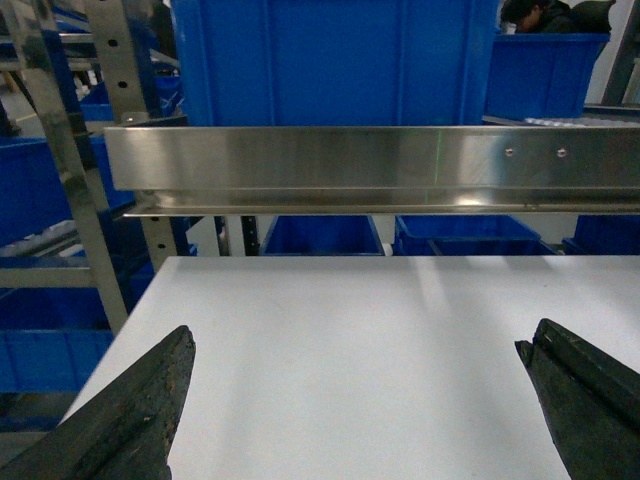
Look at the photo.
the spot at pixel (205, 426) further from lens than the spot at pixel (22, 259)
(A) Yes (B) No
(B) No
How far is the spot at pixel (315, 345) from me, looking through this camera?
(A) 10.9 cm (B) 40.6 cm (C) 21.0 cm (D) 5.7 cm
(B) 40.6 cm
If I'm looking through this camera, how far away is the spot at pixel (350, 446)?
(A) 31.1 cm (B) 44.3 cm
(A) 31.1 cm
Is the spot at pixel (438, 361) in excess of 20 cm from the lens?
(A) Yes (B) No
(A) Yes
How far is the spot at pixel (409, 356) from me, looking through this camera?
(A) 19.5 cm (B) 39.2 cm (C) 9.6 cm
(B) 39.2 cm
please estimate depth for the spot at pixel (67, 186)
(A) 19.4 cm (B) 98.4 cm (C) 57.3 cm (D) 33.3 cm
(C) 57.3 cm
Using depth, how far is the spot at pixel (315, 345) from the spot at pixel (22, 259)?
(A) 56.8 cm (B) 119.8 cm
(A) 56.8 cm
